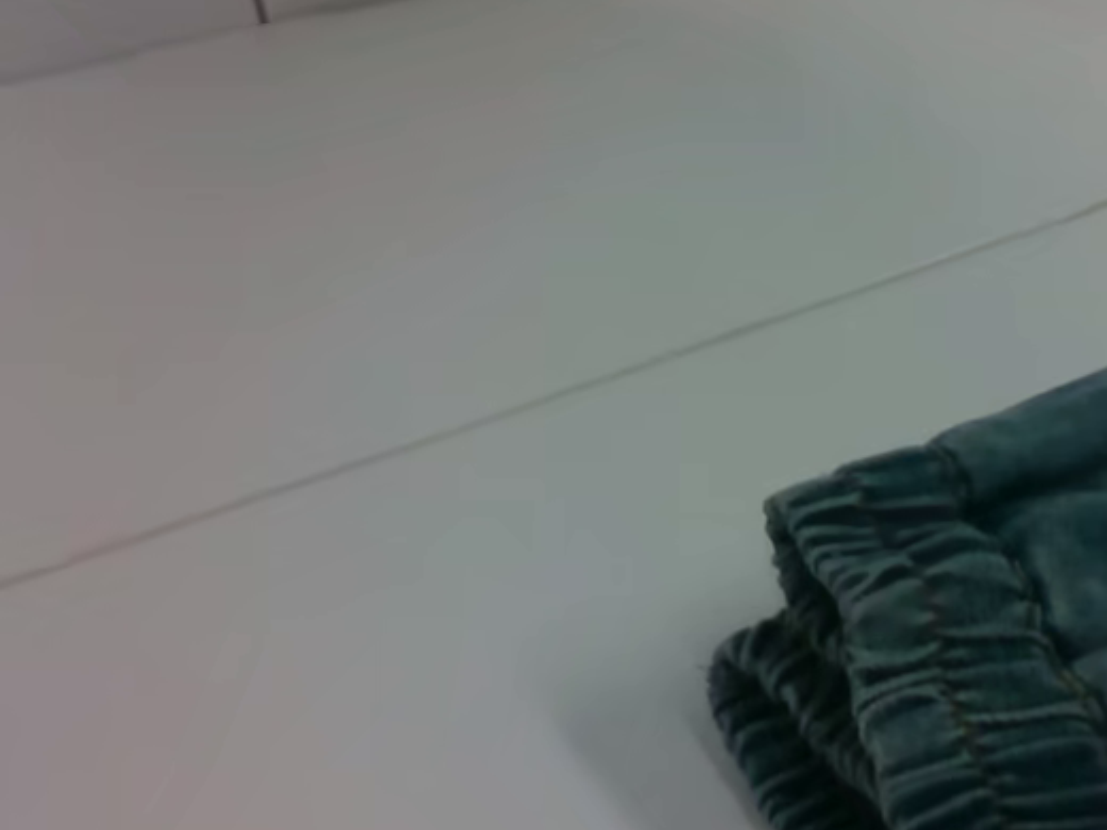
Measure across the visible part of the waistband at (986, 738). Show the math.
Physical size: about 4.4 cm
Edges: (874, 784), (1091, 697)
Size in the image = sqrt((1091 - 874)^2 + (784 - 697)^2) = 234 px
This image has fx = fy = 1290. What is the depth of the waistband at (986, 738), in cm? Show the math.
Distance = focal length * physical size / size in the image = 1290 * 4.4 / 234 = 24.3 cm
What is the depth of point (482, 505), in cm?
35.3
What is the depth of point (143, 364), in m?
0.453
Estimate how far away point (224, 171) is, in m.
0.623
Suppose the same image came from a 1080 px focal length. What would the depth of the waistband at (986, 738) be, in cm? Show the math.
Distance = focal length * physical size / size in the image = 1080 * 4.4 / 234 = 20.3 cm
